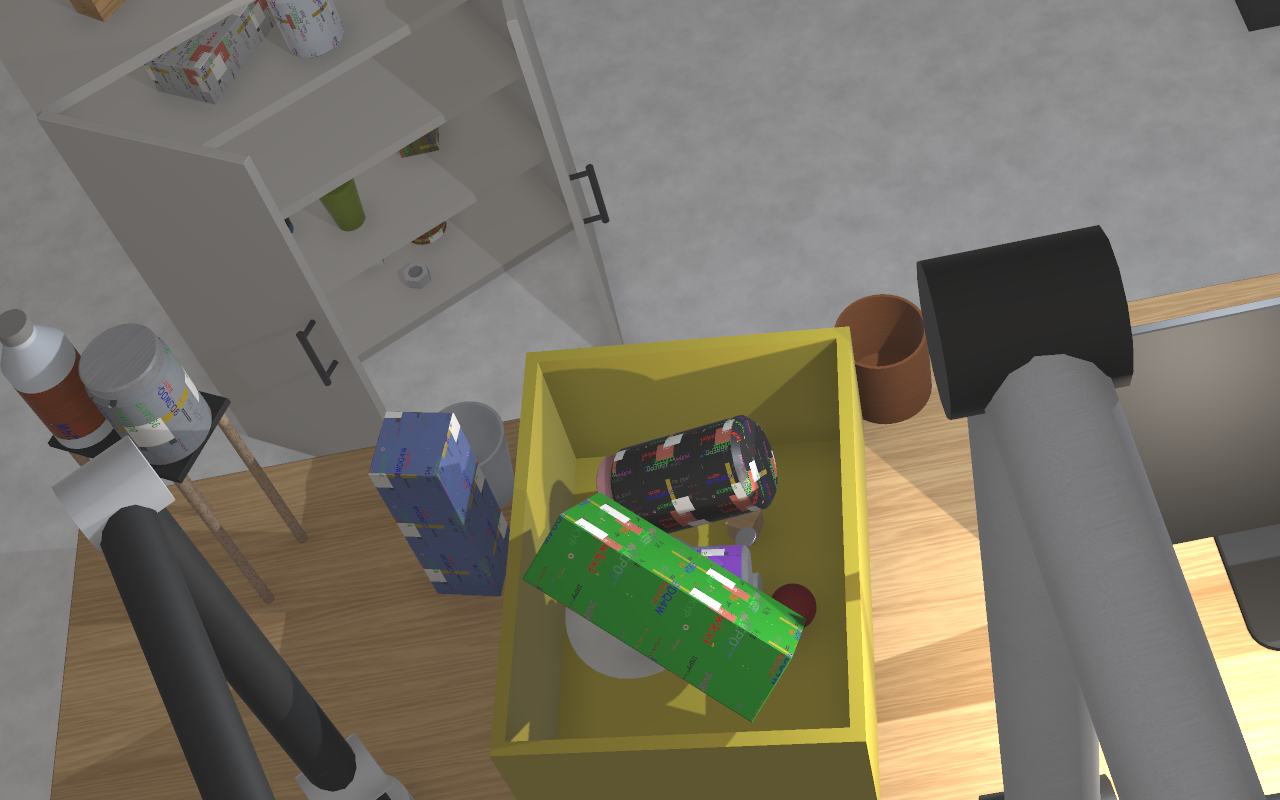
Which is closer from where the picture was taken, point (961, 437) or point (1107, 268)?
point (1107, 268)

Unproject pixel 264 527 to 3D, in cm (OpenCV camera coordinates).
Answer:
(-38.2, 13.0, 176.2)

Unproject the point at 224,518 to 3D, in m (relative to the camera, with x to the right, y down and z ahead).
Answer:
(-0.427, 0.122, 1.778)

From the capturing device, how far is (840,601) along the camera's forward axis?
5.221 feet

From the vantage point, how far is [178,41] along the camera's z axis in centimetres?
220.3

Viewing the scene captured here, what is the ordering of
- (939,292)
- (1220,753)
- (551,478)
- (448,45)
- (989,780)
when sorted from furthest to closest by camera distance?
(448,45) → (551,478) → (989,780) → (939,292) → (1220,753)

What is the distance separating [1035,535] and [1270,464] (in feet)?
1.954

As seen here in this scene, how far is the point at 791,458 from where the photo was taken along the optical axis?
1689mm

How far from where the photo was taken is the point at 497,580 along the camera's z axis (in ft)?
5.421

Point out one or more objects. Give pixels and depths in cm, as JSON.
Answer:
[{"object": "mug", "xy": [885, 343], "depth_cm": 172.8}, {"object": "box", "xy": [667, 602], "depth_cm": 130.5}]

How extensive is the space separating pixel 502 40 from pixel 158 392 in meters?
1.287

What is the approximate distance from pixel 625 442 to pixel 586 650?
0.239 metres

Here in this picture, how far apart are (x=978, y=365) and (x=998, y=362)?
0.033 feet

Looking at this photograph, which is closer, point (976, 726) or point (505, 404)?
point (976, 726)

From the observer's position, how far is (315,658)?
1.663 meters

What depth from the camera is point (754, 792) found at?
56.11 inches

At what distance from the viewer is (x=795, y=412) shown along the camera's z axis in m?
1.654

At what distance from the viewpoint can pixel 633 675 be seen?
1.529 meters
